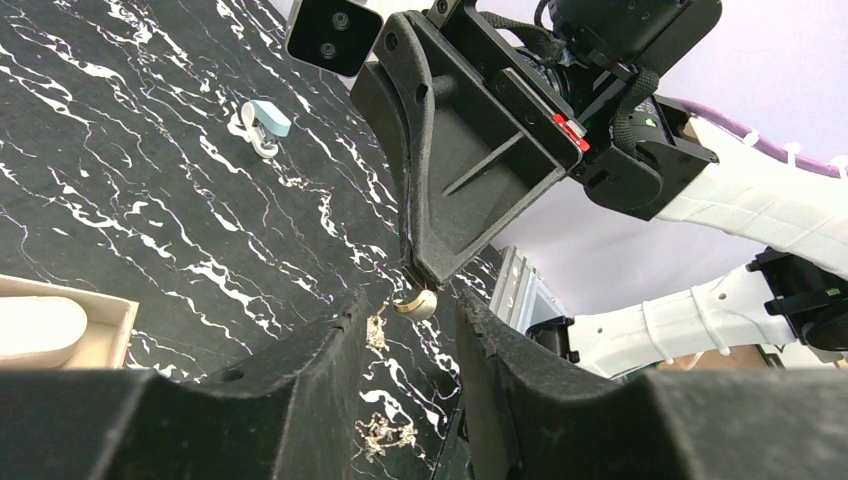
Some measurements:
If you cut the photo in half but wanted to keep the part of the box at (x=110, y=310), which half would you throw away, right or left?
right

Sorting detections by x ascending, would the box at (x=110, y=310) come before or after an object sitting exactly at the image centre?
before

